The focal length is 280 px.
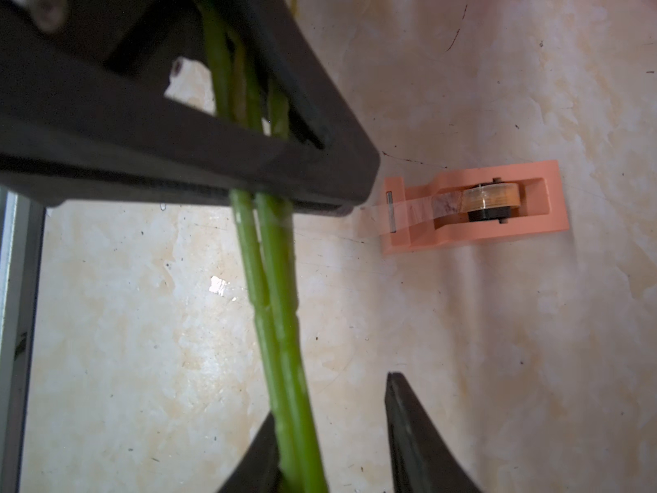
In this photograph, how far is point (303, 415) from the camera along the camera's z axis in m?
0.064

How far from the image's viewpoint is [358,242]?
23.7cm

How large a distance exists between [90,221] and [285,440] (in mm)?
291

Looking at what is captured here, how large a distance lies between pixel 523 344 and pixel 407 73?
23.9 centimetres

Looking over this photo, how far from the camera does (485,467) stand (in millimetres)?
212

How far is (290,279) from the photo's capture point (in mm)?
66

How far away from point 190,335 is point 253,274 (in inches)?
8.43

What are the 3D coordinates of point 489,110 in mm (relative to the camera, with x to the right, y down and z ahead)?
(143, -113, 237)

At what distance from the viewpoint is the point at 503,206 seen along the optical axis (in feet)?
0.568

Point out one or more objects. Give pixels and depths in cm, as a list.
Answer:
- boxy orange tape dispenser (473, 209): 17.8 cm

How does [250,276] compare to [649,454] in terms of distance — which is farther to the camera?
[649,454]

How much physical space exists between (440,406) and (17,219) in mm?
397

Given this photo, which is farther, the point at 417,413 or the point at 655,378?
the point at 655,378

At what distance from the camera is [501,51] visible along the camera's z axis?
24.1 centimetres

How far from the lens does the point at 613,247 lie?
0.713 ft

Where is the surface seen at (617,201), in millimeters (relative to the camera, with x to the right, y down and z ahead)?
(245, -35, 220)

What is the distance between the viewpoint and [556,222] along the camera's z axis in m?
0.171

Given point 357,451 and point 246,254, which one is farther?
point 357,451
